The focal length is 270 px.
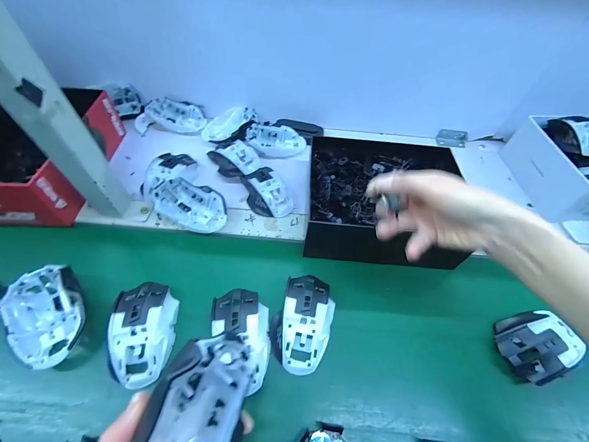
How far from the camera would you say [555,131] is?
488 mm

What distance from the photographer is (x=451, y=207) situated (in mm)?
238

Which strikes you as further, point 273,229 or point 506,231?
point 273,229

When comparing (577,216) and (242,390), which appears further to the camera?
(577,216)

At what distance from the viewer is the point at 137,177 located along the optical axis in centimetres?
49.0

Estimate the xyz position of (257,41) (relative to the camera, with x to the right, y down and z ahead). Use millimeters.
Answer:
(-84, -404, 614)

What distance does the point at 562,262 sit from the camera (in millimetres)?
211

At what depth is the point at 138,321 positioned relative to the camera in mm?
306

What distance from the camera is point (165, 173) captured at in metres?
0.45

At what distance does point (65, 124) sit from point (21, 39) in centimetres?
7.8

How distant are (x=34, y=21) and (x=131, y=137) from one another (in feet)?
0.66

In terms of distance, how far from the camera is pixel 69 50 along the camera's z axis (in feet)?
1.56

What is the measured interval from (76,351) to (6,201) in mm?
276

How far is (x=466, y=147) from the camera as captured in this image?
58.6 cm

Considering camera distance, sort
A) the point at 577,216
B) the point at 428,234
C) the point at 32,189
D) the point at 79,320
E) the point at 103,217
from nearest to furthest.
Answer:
the point at 428,234, the point at 79,320, the point at 32,189, the point at 103,217, the point at 577,216

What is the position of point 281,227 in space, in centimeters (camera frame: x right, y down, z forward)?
(-2.1, 1.1, 43.5)

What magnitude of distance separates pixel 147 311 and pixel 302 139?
396mm

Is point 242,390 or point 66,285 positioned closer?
point 242,390

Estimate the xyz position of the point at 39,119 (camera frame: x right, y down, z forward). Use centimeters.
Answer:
(-26.5, -10.5, 28.3)

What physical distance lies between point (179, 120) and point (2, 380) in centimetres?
46.9

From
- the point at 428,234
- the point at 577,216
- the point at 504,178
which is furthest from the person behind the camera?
the point at 504,178

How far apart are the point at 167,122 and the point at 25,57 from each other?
0.979 ft

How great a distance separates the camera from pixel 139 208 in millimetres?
437
